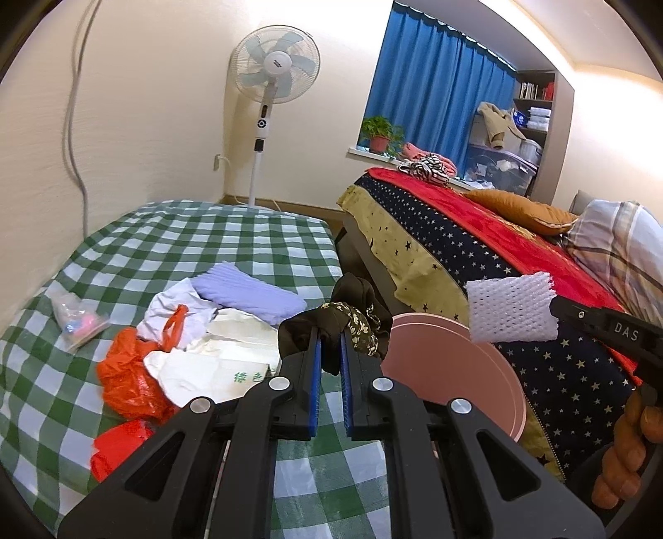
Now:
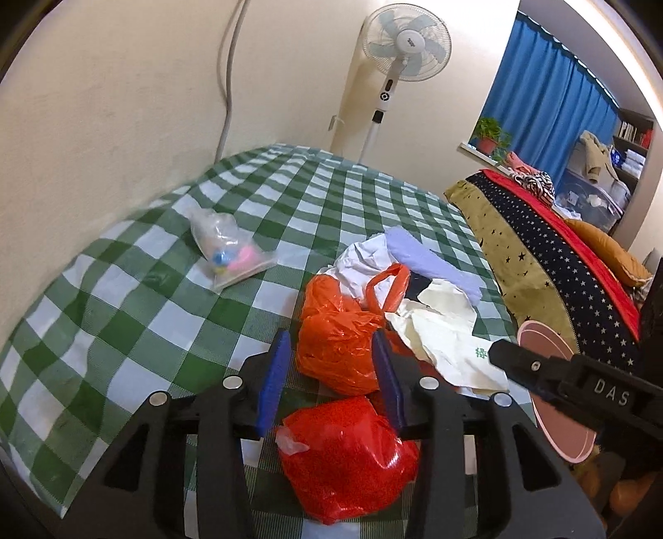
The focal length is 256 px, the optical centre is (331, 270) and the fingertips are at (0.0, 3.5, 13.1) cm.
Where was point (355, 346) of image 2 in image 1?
[123, 380]
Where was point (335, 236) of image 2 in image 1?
[161, 288]
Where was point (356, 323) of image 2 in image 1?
[119, 363]
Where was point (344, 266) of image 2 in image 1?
[149, 316]
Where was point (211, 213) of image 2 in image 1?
[64, 293]
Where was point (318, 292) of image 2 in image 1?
[119, 342]
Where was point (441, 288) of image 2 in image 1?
[227, 317]
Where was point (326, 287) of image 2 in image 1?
[124, 338]
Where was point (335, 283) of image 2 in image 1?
[132, 333]
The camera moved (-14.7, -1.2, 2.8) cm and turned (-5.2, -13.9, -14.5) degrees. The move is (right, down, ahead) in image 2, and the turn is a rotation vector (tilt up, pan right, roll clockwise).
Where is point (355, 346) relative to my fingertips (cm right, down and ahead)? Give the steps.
Same point in image 1: (123, 380)
Lens distortion: too large to triangulate
Depth ≈ 13.9 cm
Right of the camera = (x - centre x) * depth / focal length = (355 - 331) * 13.9 / 256 = 1.3 cm
Down from the camera = (y - centre y) * depth / focal length = (346 - 270) * 13.9 / 256 = 4.1 cm
Offset = (right, down, depth) - fingertips = (1.3, 4.1, 13.9) - (0.0, 3.5, 13.1) = (1.3, 0.6, 0.8) cm
Between the fingers? maybe
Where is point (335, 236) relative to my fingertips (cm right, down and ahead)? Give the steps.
Same point in image 1: (161, 288)
Lens distortion: too large to triangulate
Depth ≈ 29.5 cm
Right of the camera = (x - centre x) * depth / focal length = (335 - 331) * 29.5 / 256 = 0.5 cm
Down from the camera = (y - centre y) * depth / focal length = (236 - 270) * 29.5 / 256 = -3.9 cm
Offset = (right, down, depth) - fingertips = (0.5, -3.9, 29.5) - (0.0, 3.5, 13.1) = (0.5, -7.4, 16.4) cm
Between the fingers? no
